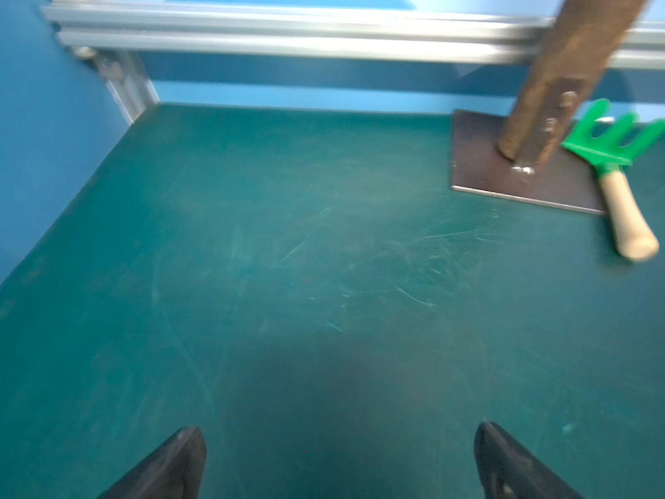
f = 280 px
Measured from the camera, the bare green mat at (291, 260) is 21 cm away.
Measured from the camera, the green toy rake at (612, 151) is 27 cm away.
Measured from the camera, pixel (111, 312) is 19 cm away.
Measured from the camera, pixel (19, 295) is 20 cm away.
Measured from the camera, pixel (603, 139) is 27 cm away.
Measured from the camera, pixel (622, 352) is 17 cm away.
